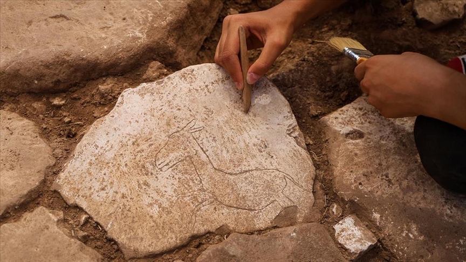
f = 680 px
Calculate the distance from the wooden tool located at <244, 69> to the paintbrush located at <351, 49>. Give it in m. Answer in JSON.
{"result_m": 0.163}
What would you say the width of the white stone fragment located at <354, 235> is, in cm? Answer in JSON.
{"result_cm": 5.6}
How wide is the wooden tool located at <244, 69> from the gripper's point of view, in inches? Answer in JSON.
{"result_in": 0.4}
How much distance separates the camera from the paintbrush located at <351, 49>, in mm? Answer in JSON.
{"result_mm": 990}
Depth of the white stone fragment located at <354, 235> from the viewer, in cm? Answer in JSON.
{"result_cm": 92.6}
